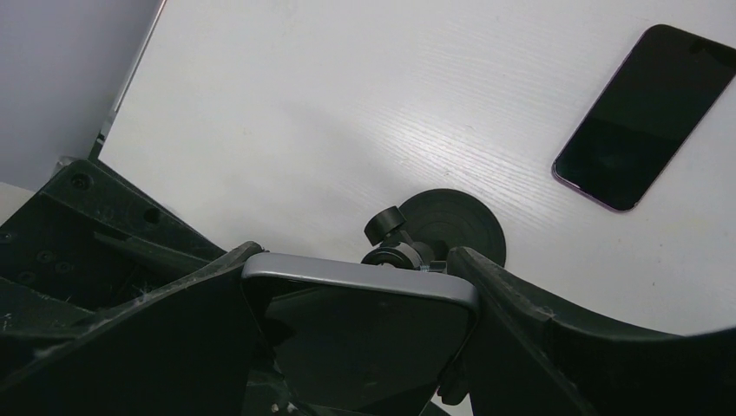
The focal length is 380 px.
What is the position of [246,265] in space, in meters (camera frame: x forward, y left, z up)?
(0.112, 0.036, -0.018)

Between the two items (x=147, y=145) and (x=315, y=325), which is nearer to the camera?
(x=315, y=325)

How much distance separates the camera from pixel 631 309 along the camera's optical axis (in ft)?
0.983

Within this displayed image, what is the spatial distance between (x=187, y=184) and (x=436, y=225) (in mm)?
318

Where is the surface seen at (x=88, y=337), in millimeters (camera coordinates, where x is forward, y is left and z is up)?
(53, 39, -19)

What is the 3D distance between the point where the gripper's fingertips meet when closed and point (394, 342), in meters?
0.042

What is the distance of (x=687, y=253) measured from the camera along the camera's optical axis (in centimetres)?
28.9

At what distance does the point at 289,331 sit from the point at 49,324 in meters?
0.096

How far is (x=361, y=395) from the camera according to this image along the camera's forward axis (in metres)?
0.145

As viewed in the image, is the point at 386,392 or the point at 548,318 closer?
the point at 548,318

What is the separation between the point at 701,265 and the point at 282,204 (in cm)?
38.0

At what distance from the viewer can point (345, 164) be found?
396 millimetres

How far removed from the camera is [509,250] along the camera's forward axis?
13.17 inches

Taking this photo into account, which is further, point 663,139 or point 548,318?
point 663,139

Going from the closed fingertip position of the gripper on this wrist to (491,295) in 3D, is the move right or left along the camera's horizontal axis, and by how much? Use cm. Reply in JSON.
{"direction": "right", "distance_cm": 3.7}

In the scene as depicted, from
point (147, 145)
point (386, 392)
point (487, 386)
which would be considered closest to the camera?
point (487, 386)

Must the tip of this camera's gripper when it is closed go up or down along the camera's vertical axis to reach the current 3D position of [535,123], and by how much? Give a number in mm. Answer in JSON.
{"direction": "up", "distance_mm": 93}

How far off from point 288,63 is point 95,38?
0.983 ft

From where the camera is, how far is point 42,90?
0.486 m

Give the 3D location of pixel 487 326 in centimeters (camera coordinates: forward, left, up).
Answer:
(10.5, -3.4, -3.4)

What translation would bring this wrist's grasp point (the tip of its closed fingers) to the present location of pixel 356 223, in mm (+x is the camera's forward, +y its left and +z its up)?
(238, 7, 1)

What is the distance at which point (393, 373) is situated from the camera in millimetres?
130

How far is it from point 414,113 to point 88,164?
28.1 cm

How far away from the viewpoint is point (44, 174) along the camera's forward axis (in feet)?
1.759

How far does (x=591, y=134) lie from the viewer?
1.025 feet

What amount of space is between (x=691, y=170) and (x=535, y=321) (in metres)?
0.315

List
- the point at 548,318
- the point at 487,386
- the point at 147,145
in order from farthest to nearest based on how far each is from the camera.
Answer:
the point at 147,145 → the point at 487,386 → the point at 548,318
